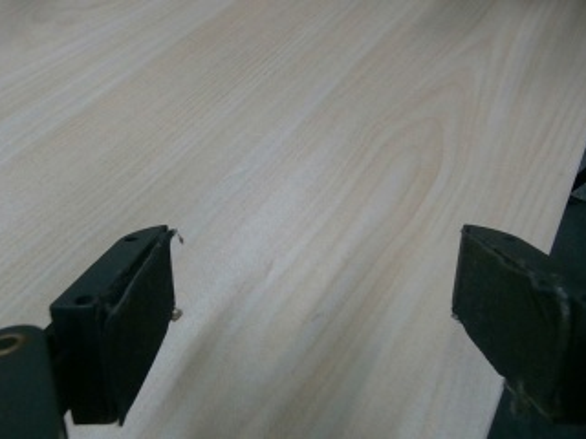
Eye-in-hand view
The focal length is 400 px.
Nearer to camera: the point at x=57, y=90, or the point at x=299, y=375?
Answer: The point at x=299, y=375, I think.
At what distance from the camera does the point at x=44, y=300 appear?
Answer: It's 12.2 cm away.
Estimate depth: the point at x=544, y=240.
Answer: It's 15.3 cm away.
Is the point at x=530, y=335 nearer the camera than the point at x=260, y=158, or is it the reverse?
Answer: Going with the point at x=530, y=335.
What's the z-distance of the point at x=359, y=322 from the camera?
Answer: About 12.8 cm from the camera.
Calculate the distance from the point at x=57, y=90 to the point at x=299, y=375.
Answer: It comes to 15.8 cm.
